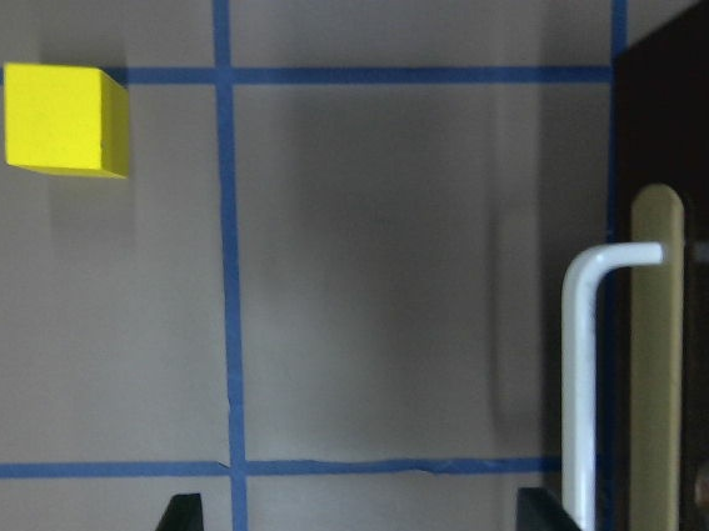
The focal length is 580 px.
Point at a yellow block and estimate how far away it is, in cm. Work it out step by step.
Position in the image: (65, 111)
Endpoints: (5, 120), (128, 120)
Size in the image = 128 - 5 = 123 px
Physical size ≈ 6.6 cm
Distance from the camera = focal length * physical size / size in the image = 580 * 6.6 / 123 = 31.1 cm
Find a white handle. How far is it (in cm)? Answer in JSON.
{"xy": [597, 261], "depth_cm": 21.0}
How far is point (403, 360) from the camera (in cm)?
36.8
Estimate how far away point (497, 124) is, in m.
0.35
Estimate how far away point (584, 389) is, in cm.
21.4
